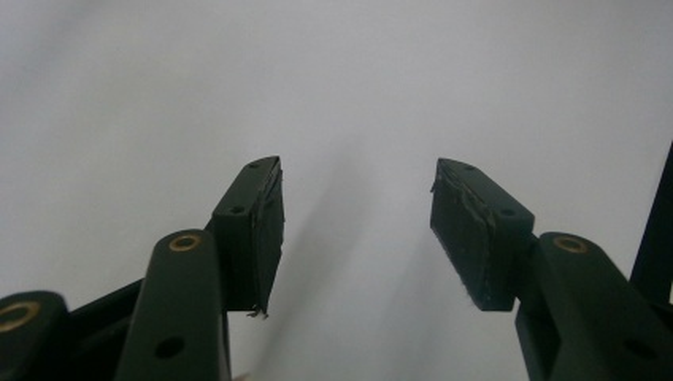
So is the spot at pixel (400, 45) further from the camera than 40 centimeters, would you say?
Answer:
No.
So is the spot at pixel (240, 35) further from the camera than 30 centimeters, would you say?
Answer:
No.
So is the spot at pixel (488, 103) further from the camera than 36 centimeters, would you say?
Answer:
No.
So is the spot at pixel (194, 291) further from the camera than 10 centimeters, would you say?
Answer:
No.
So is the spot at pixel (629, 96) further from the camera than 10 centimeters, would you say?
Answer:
Yes.
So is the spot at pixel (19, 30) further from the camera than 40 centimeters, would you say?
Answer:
No.
